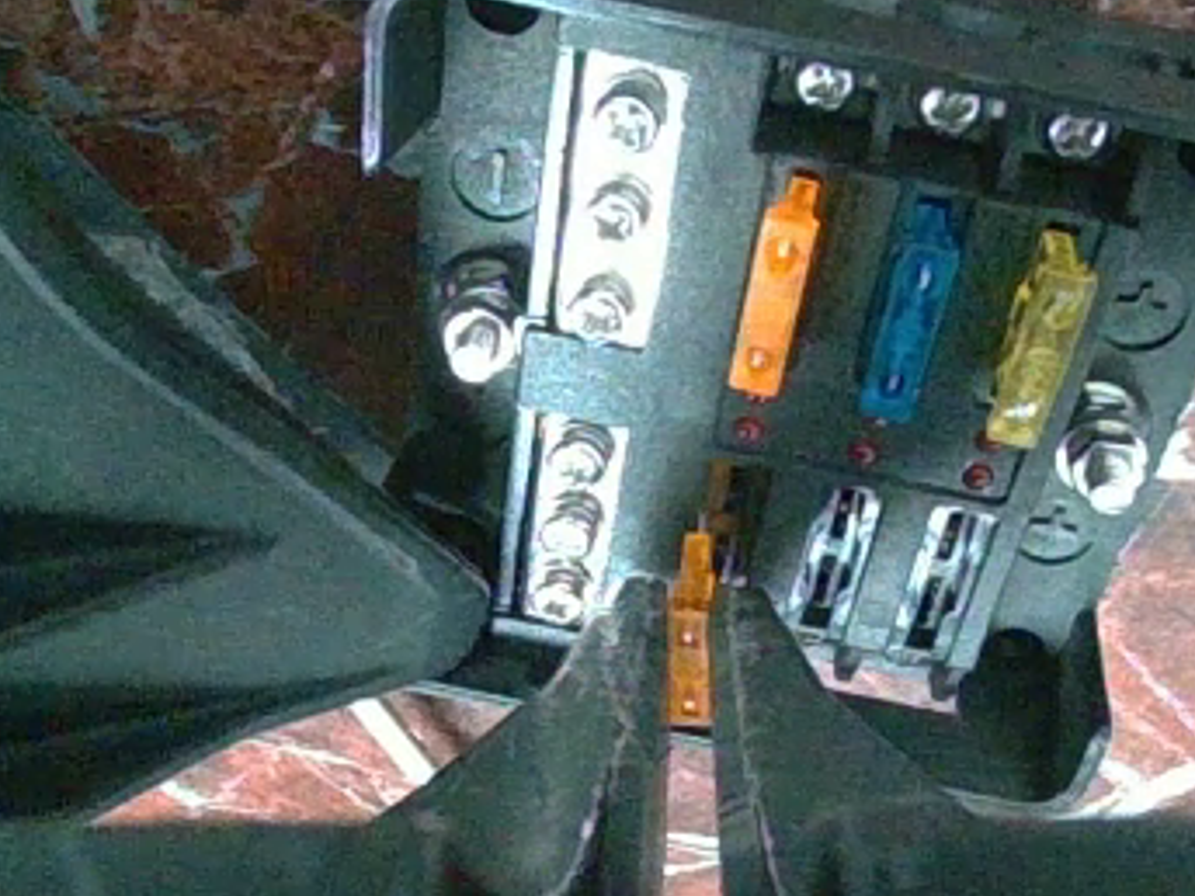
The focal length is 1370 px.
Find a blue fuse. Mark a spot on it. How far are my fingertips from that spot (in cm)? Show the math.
Where the fingertips would meet: at (651, 607), depth ≈ 14.9 cm
Blue fuse: at (922, 272), depth ≈ 12.8 cm
Forward = object depth - fingertip depth = 12.8 - 14.9 = -2.1 cm
Right of the fingertips ≈ 2.6 cm
Down from the fingertips ≈ -3.4 cm
Straight-line distance = √(forward² + right² + down²) = √((-2.1)² + 2.6² + (-3.4)²) = 4.8 cm
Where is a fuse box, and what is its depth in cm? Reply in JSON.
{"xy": [828, 272], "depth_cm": 13.4}
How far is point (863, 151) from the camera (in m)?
0.125
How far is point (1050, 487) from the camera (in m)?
0.145
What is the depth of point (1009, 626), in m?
0.157
